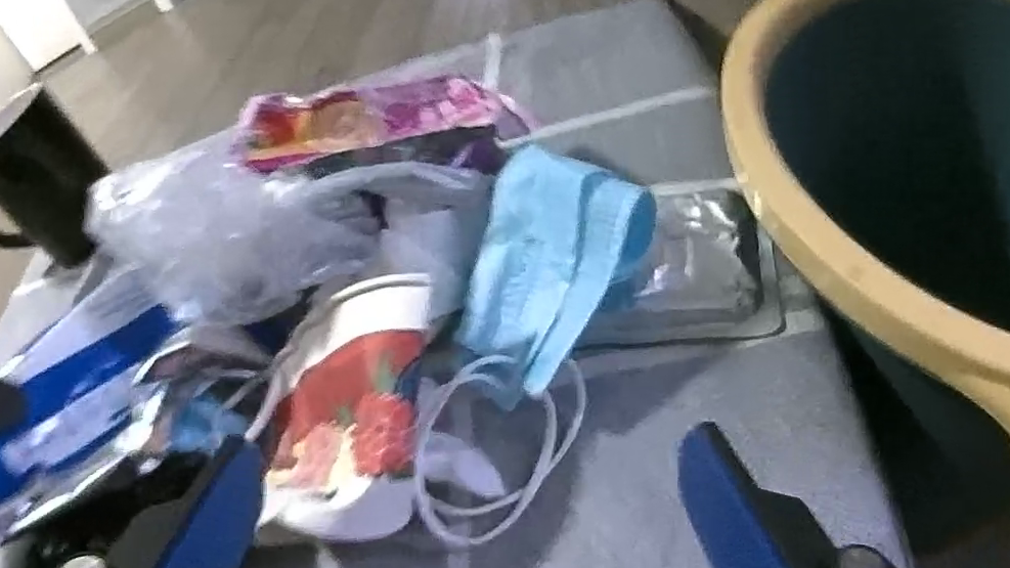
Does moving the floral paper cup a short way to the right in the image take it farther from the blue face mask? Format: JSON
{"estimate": "no"}
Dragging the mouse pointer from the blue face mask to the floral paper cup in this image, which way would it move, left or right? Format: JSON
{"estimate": "left"}
